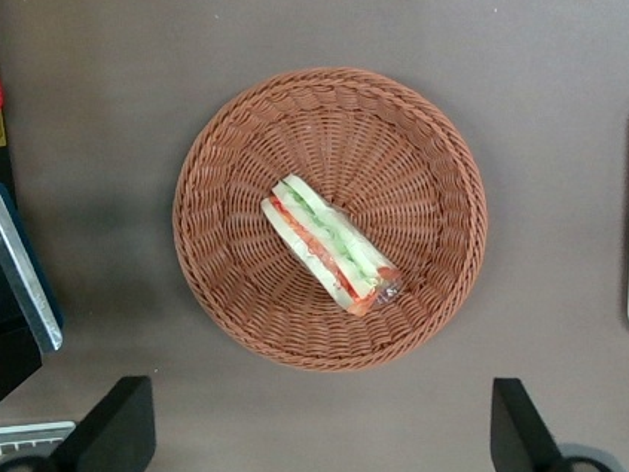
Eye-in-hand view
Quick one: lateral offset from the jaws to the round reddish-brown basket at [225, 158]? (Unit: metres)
Left 0.12 metres.
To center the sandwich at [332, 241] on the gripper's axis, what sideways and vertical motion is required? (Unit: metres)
Left 0.02 metres, then down 0.04 metres.
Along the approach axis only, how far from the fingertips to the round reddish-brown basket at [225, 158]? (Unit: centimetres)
~40 centimetres.
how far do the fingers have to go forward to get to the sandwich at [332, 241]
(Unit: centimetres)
~34 centimetres.
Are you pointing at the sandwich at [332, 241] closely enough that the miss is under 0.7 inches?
No.
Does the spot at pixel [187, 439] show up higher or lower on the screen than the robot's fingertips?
Lower.
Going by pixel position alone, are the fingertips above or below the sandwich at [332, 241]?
Below.
